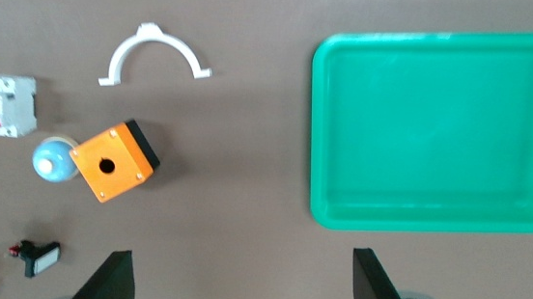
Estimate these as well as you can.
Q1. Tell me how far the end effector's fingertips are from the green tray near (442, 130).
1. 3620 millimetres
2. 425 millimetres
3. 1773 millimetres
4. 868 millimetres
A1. 2.

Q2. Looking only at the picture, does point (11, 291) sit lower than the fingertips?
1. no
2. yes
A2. 2.

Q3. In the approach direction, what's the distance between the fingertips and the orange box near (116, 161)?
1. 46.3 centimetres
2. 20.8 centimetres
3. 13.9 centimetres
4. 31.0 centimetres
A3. 4.

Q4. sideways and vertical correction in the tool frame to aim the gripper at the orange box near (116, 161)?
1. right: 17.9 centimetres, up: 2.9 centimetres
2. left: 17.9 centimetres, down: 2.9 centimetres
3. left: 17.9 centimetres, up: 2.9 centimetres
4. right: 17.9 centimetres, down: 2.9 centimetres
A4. 2.

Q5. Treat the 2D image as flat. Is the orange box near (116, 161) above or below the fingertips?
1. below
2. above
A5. 2.

